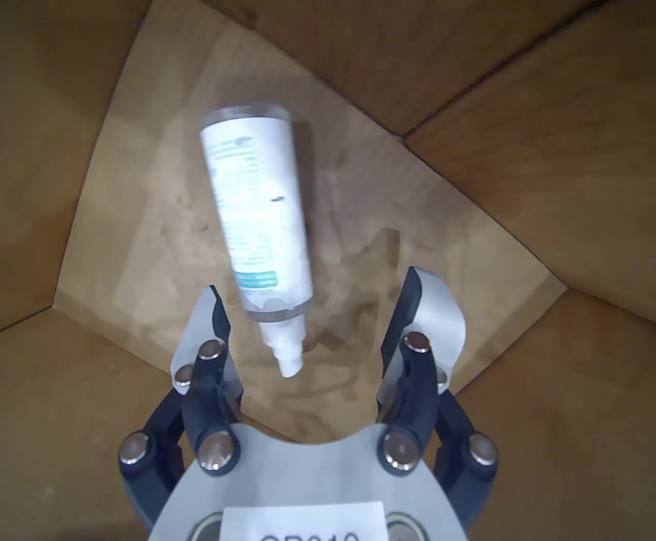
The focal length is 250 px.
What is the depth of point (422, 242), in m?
0.148
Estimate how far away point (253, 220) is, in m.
0.101
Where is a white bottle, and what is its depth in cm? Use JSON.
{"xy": [255, 204], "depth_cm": 9.9}
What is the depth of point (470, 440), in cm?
6.9
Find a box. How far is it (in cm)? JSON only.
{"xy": [513, 76], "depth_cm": 5.3}
